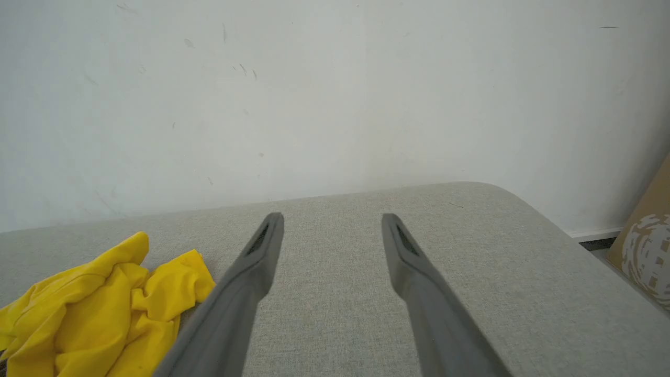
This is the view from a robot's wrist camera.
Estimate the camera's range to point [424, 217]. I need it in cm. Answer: 36.8 centimeters.
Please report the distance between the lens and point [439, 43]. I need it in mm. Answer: 448 millimeters.
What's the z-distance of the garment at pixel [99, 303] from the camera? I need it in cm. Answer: 19.8 centimeters.
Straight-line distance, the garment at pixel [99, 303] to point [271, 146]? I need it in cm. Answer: 37.9 centimeters.
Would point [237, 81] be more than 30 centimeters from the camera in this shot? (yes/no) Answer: Yes.
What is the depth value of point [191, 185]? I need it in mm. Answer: 564 millimeters.
